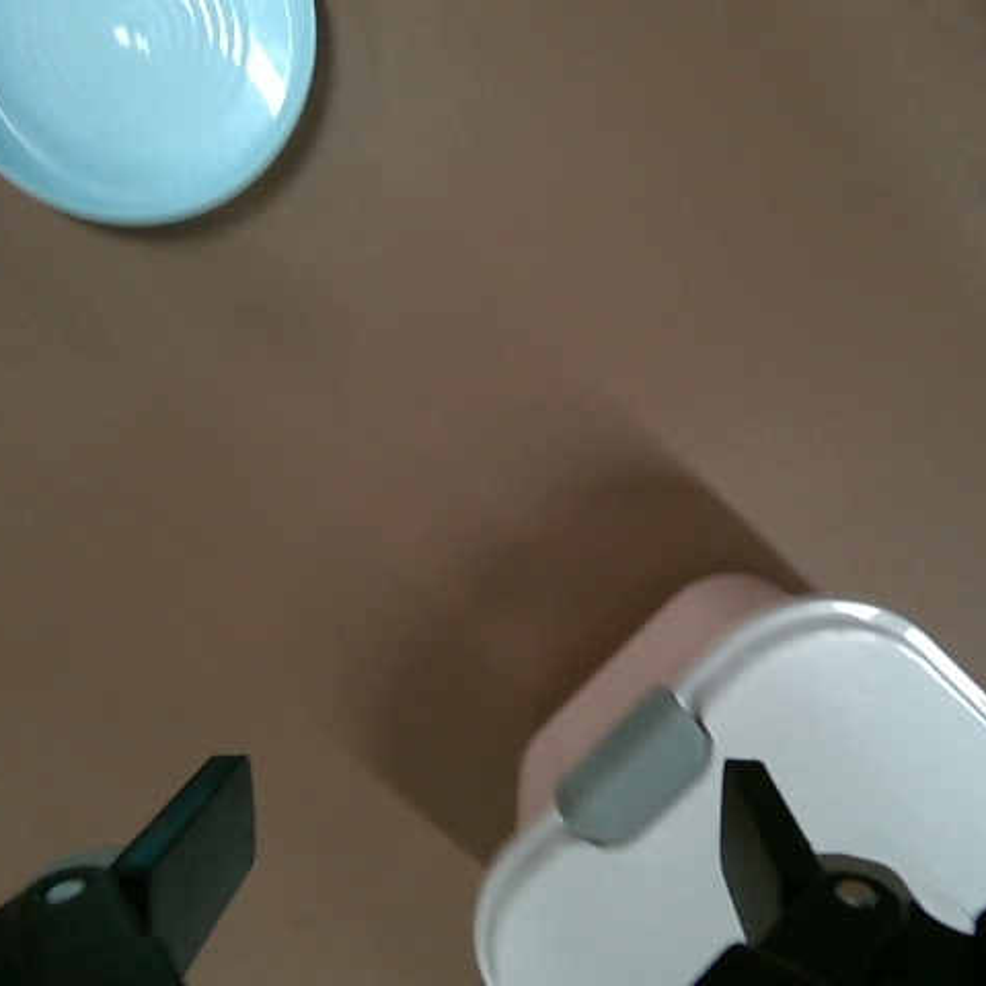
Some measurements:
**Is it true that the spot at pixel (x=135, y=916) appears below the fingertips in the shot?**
Yes.

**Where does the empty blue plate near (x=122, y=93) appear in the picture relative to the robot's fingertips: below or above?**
Above.

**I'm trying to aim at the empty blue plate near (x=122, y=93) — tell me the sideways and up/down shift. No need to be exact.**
0.19 metres to the left; 0.24 metres up.

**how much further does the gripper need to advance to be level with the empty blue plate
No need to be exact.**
Around 0.25 metres.

